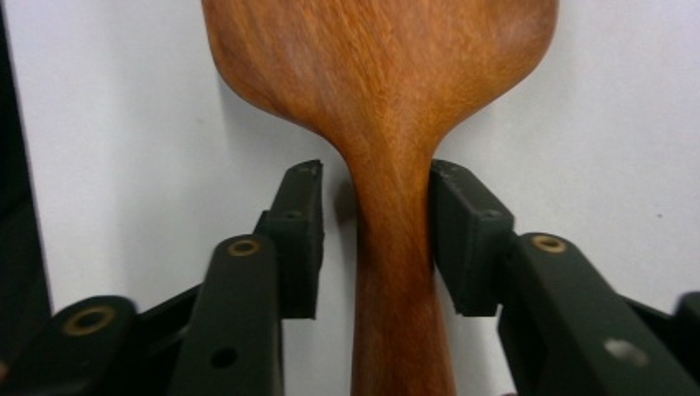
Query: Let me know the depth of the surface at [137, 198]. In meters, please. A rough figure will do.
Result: Looks like 0.12 meters.
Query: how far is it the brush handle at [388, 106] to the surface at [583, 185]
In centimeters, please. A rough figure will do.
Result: Around 7 centimeters, point to point.
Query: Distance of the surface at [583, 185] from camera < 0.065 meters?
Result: no
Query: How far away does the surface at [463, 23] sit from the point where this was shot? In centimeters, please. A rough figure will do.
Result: The surface at [463, 23] sits about 9 centimeters away.
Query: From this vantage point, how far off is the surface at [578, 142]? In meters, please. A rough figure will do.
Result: 0.11 meters or so.
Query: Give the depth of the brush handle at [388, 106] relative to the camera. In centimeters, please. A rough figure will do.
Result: Roughly 9 centimeters from the viewpoint.
